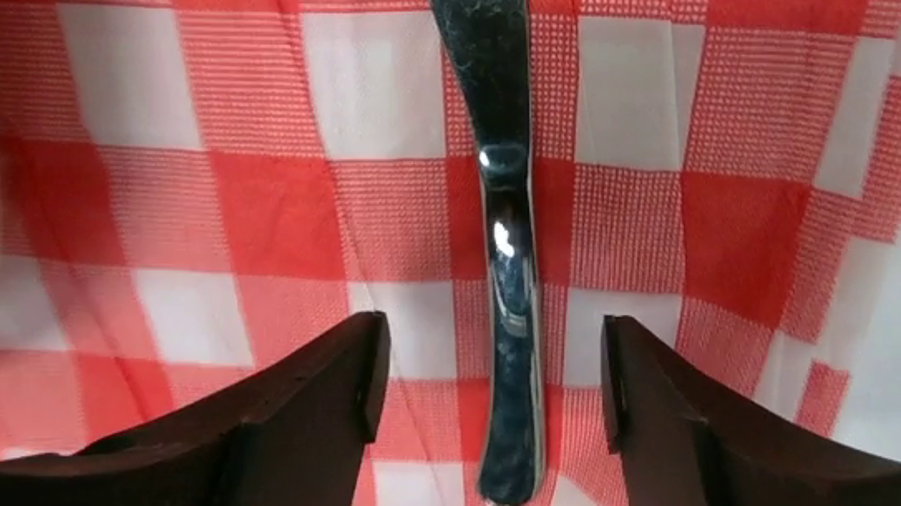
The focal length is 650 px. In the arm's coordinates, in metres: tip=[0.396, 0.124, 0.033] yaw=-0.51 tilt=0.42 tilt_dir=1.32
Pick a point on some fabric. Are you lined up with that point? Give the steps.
Fabric: at (234, 146)
Spot straight below the gripper: (498, 306)
Gap right in the image ≈ -0.060 m
Gap up in the image ≈ 0.038 m
Image right, in the arm's axes = (cos(yaw), sin(yaw)) = (cos(-0.51), sin(-0.51)) = (0.873, -0.488)
Image up, in the arm's axes = (-sin(yaw), cos(yaw)) = (0.488, 0.873)
Move = gap right × image right + gap up × image up = -0.060 × (0.873, -0.488) + 0.038 × (0.488, 0.873) = (-0.034, 0.062) m
Goal = tip + move = (0.396, 0.124) + (-0.034, 0.062) = (0.362, 0.186) m
Length of the move = √((-0.034)² + 0.062²) = 0.071 m
Lined up (within 0.02 m)? 0.071 ≥ 0.02, so no
